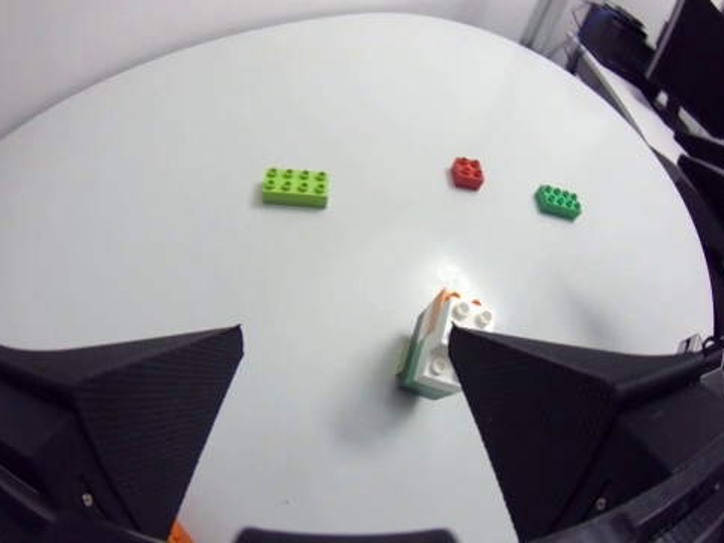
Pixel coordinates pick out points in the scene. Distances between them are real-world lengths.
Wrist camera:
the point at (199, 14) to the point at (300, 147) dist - 36.4 cm
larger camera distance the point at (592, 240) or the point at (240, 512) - The point at (592, 240)
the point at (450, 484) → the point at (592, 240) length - 35.3 cm
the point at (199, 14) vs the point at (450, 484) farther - The point at (199, 14)
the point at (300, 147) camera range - 36.6 cm
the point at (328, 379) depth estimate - 25.9 cm
